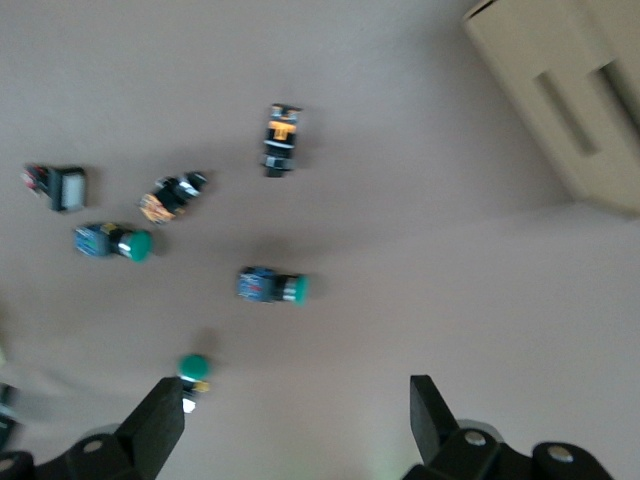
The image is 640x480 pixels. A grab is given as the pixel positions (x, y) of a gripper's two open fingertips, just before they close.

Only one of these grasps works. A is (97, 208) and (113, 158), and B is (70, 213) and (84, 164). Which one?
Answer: B

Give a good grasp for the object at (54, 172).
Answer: [[61, 149], [62, 218]]

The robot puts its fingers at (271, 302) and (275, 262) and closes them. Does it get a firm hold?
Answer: Yes

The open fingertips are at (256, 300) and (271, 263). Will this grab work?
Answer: Yes

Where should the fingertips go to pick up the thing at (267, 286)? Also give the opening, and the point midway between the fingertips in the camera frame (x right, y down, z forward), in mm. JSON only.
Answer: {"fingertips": [[276, 305], [294, 262]], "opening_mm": 64, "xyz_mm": [-46, 53, 481]}

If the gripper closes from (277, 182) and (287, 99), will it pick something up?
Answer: Yes

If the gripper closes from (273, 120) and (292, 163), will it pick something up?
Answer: No

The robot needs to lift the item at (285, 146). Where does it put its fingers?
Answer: [[260, 138], [305, 146]]

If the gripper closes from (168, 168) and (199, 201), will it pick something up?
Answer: Yes

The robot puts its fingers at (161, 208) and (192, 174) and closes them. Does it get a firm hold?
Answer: No

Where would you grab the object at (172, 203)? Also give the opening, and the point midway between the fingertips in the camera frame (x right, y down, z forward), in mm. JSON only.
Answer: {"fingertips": [[158, 172], [195, 210]], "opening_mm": 59, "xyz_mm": [-168, -58, 447]}

